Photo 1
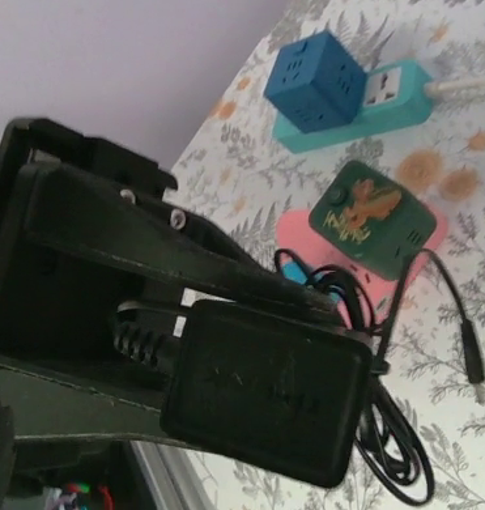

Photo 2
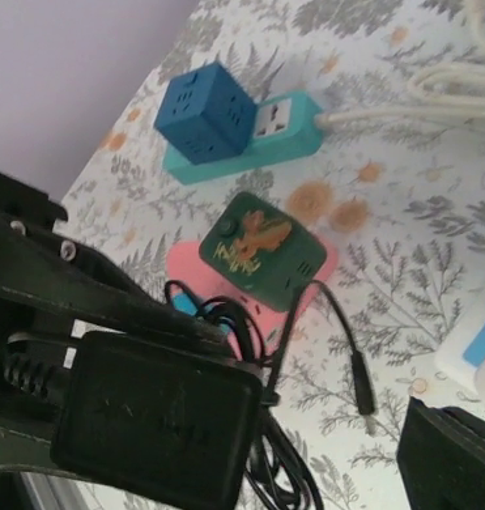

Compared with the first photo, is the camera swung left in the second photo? no
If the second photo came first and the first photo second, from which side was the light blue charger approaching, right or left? left
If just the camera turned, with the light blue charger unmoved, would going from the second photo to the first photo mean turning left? yes
